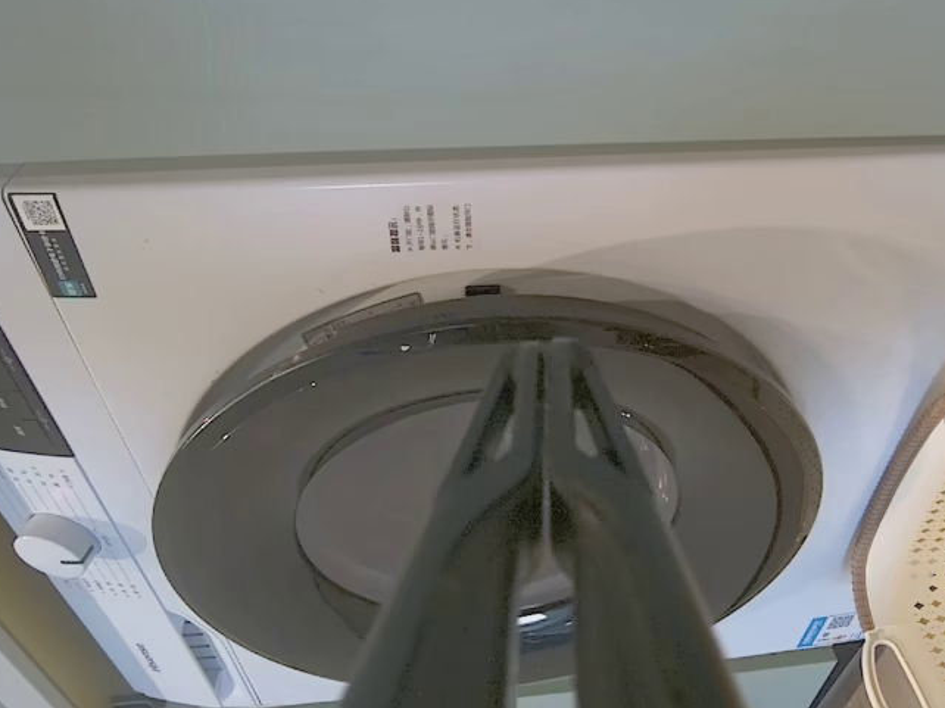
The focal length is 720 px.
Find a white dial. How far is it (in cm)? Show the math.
Pixel: (55, 543)
Endpoints: (20, 527), (87, 560)
Span in the image = √((87 - 20)² + (560 - 527)²) = 75 px
True span ≈ 5.0 cm
Depth = focal length × true span / span in the image = 720 × 5.0 / 75 = 48.0 cm
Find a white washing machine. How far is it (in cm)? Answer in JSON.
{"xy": [192, 337], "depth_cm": 40.3}
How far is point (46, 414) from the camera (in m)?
0.425
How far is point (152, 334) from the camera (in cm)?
39.8
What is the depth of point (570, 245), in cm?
39.9
